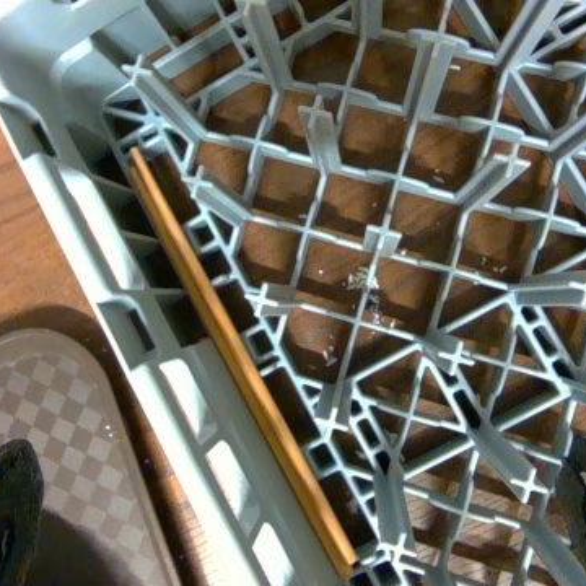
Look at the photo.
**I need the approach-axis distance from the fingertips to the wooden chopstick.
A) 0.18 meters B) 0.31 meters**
A) 0.18 meters

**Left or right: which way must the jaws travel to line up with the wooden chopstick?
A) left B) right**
A) left

